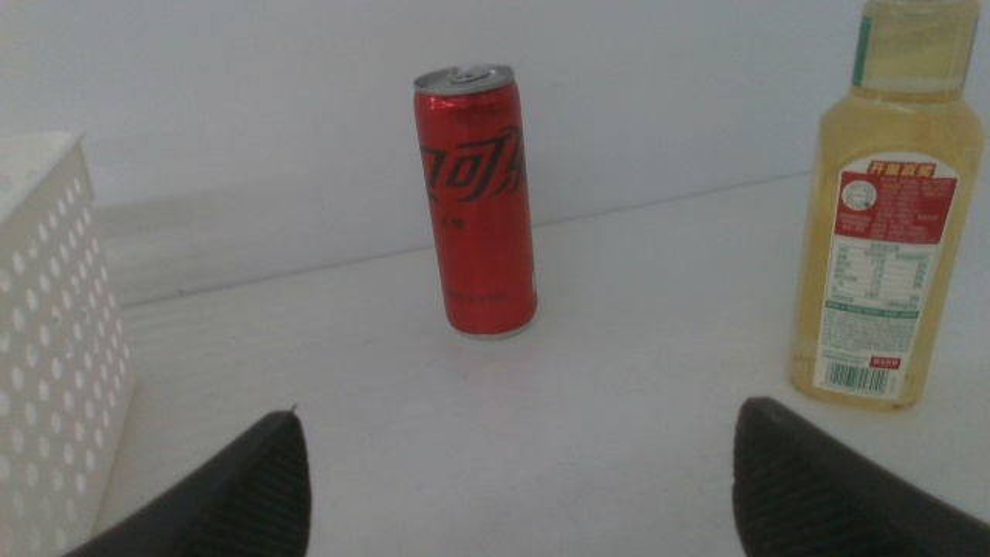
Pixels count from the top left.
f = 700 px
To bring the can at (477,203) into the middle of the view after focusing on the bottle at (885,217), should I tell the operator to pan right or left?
Left.
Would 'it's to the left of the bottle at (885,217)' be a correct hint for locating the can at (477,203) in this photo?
Yes.
